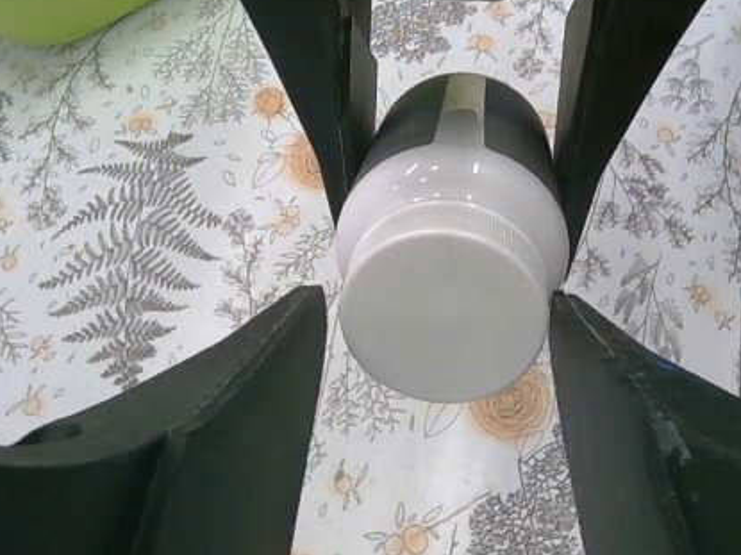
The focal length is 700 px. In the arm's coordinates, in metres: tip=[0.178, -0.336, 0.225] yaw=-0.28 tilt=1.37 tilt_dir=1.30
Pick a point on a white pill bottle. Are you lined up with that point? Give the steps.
White pill bottle: pixel (450, 247)
Spot straight below the gripper: (436, 306)
Gap right in the image ≈ 0.004 m
Gap up in the image ≈ 0.000 m
Image right, in the arm's axes = (cos(yaw), sin(yaw)) = (cos(-0.28), sin(-0.28)) = (0.961, -0.276)
Image up, in the arm's axes = (-sin(yaw), cos(yaw)) = (0.276, 0.961)
Move = gap right × image right + gap up × image up = 0.004 × (0.961, -0.276) + 0.000 × (0.276, 0.961) = (0.004, -0.001) m
Goal = tip + move = (0.178, -0.336) + (0.004, -0.001) = (0.182, -0.337) m
Length of the move = √(0.004² + (-0.001)²) = 0.004 m
Lined up (within 0.02 m)? 0.004 < 0.02, so yes
